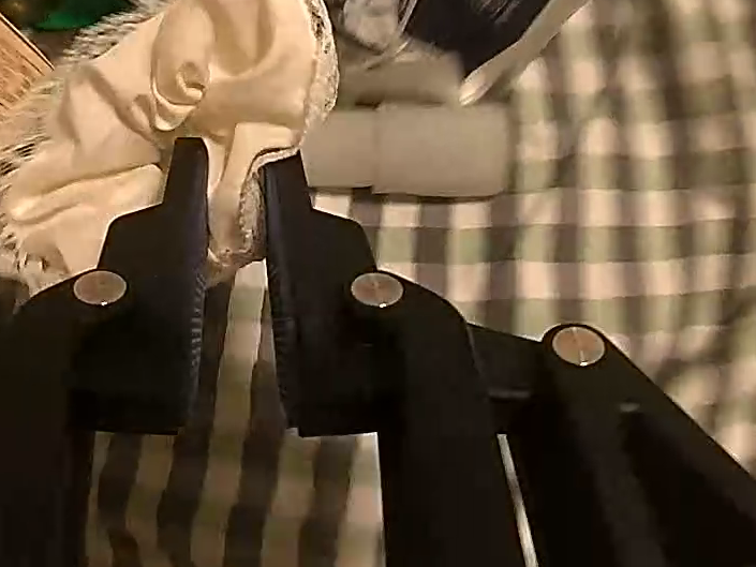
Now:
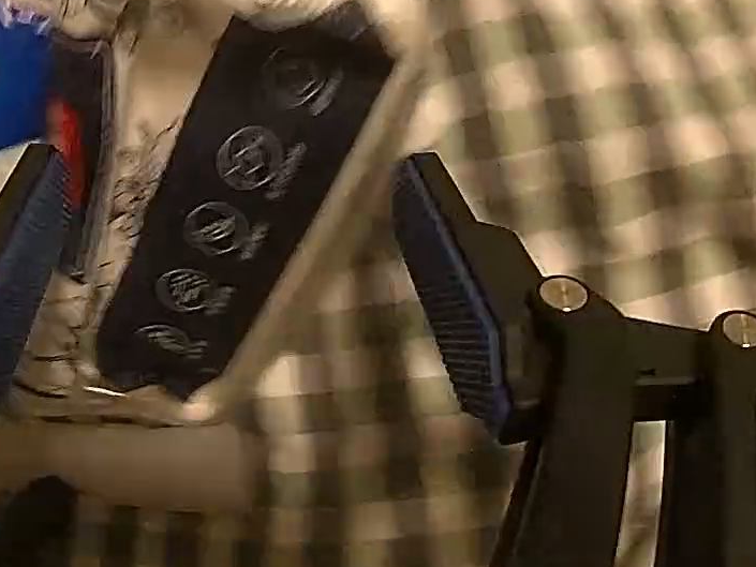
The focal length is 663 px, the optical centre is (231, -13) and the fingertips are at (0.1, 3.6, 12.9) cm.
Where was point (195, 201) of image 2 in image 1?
out of view
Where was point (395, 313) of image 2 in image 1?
[616, 34]
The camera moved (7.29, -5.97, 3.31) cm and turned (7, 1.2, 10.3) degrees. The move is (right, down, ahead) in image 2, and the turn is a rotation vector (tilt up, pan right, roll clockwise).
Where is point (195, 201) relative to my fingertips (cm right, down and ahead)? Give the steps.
In image 1: out of view, so can't triangulate
Depth by eye ≈ 11.2 cm
Right of the camera ≈ -0.6 cm
Down from the camera ≈ 3.8 cm
Offset = (right, down, depth) - fingertips = (-0.6, 3.8, 11.2) - (0.1, 3.6, 12.9) = (-0.7, 0.2, -1.7) cm
Between the fingers? yes
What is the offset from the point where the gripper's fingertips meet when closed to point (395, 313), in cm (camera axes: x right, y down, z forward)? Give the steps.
In image 1: (616, 34)
Lens distortion: too large to triangulate
Depth by eye ≈ 13.5 cm
Right of the camera ≈ 3.7 cm
Down from the camera ≈ 7.5 cm
Offset = (right, down, depth) - fingertips = (3.7, 7.5, 13.5) - (0.1, 3.6, 12.9) = (3.6, 3.9, 0.6) cm
Between the fingers? no
